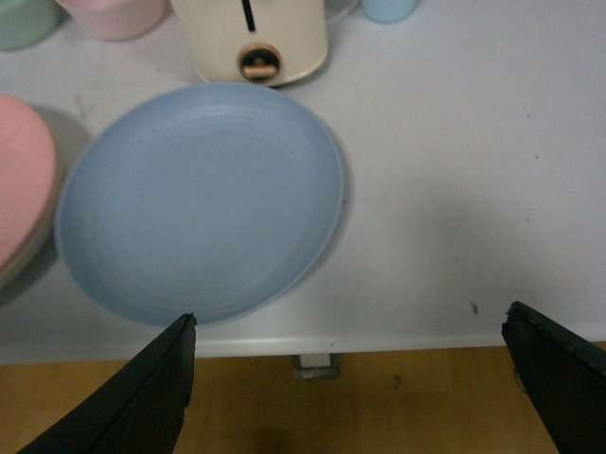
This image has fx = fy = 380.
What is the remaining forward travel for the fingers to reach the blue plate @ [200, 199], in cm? 22.0
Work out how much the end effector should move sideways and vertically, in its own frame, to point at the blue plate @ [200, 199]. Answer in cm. left by 9.8, down by 6.9
